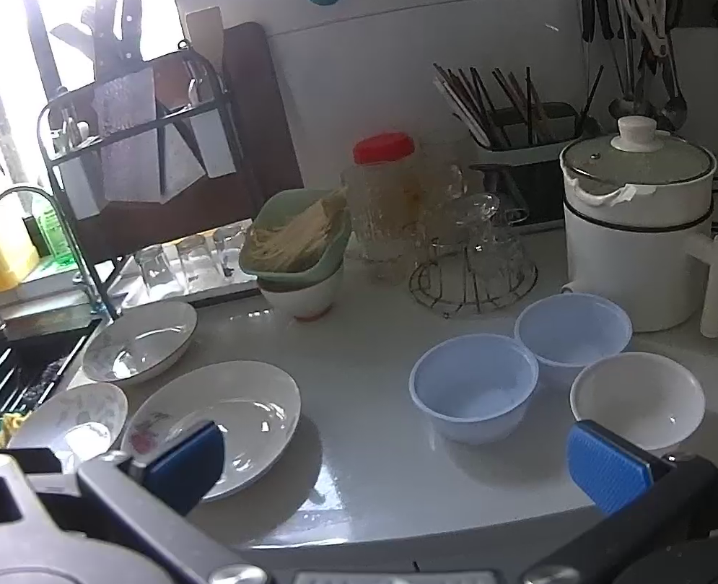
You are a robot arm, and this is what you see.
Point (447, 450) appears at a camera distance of 0.47 m.
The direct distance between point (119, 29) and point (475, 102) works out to 0.50 m.
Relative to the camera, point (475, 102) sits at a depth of 0.70 m.
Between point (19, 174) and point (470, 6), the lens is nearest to point (470, 6).
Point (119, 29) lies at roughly 0.59 m from the camera.
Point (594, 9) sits 0.65 m from the camera.
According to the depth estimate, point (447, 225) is 0.69 m from the camera.
